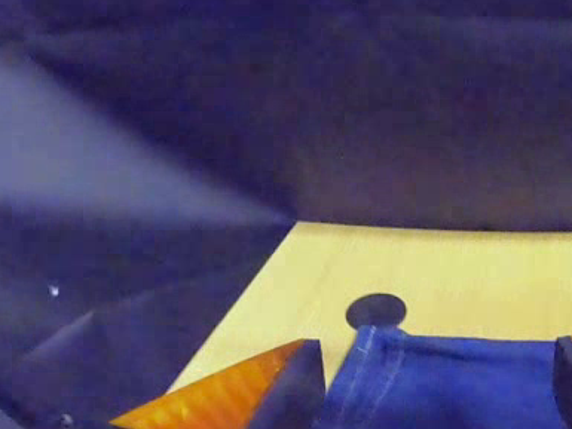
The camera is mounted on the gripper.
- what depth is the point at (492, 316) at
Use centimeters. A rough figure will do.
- 38 cm
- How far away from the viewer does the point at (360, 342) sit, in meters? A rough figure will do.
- 0.39 m
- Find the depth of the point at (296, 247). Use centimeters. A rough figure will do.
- 54 cm
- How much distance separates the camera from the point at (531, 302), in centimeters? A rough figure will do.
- 38 cm
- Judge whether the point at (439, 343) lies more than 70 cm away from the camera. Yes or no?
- No
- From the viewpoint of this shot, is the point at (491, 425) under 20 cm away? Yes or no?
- No
